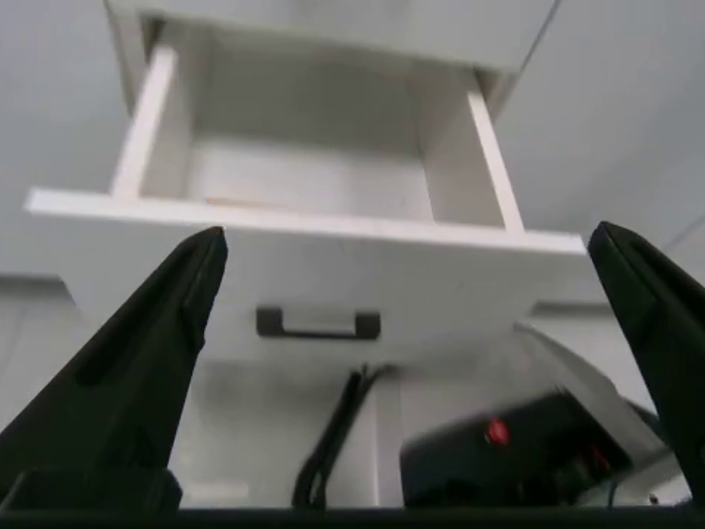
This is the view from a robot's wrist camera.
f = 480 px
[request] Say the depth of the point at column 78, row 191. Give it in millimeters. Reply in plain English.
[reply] Looking through the camera, the point at column 78, row 191 is about 553 millimeters away.
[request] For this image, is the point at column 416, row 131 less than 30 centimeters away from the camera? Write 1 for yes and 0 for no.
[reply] 0
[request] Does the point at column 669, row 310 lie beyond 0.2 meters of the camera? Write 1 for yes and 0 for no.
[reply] 0
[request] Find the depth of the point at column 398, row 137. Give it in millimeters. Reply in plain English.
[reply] The distance from the camera to the point at column 398, row 137 is 629 millimeters.
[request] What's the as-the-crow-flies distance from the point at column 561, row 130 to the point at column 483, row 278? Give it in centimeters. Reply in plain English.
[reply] Going straight from the point at column 561, row 130 to the point at column 483, row 278 covers 25.2 centimeters.
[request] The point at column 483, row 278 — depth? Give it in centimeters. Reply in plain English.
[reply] The range from the camera to the point at column 483, row 278 is 37.8 centimeters.
